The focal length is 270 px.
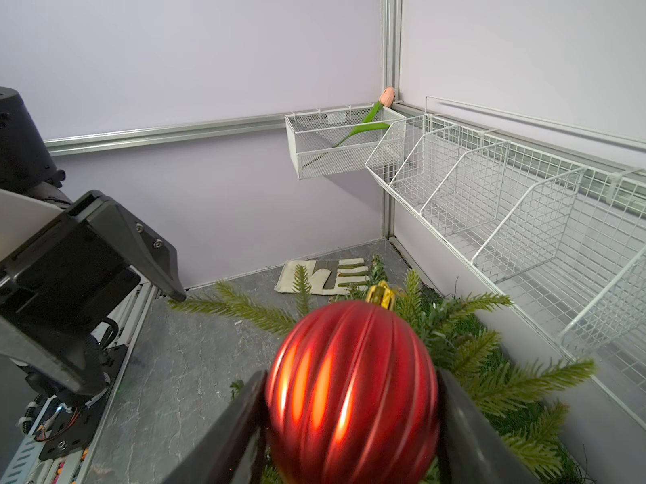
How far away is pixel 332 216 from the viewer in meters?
0.847

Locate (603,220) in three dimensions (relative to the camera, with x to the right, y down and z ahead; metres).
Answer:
(0.325, -0.024, 0.285)

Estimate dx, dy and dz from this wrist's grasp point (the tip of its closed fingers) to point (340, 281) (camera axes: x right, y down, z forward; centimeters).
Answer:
(4.4, 5.0, 65.1)

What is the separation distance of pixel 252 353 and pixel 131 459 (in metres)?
0.232

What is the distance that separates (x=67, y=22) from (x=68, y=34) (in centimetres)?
1.9

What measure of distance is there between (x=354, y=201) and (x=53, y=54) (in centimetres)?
71.1

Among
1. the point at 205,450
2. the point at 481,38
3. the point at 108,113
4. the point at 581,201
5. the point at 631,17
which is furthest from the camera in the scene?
the point at 108,113

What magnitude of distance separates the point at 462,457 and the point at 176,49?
0.759 metres

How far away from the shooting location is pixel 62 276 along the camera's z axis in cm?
19.6

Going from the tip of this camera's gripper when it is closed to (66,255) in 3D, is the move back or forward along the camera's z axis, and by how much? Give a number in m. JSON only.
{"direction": "forward", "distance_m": 0.095}

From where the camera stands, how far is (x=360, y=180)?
32.09 inches

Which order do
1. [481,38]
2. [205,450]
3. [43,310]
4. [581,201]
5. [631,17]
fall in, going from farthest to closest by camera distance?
[481,38]
[581,201]
[631,17]
[43,310]
[205,450]

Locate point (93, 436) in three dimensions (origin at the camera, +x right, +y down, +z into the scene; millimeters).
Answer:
(-395, 315, 519)

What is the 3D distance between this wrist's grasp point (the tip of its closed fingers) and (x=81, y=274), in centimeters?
20.4

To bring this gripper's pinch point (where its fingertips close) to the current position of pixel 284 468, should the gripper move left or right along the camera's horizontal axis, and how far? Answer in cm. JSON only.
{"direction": "left", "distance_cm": 1.9}

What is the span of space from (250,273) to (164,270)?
0.668m

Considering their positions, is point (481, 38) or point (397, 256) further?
point (397, 256)

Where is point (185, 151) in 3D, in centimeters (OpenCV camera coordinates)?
(-32.5, -20.6, 67.9)

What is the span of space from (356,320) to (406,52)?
0.730 m

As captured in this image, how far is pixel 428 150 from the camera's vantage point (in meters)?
0.596

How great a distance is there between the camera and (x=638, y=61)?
0.232 m

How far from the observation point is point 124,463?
47.9 centimetres

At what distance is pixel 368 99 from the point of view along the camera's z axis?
716mm

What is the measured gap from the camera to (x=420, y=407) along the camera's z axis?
0.226 feet

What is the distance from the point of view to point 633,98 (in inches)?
9.43

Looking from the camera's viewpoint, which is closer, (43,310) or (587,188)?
(43,310)

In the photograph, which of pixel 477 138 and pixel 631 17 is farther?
pixel 477 138
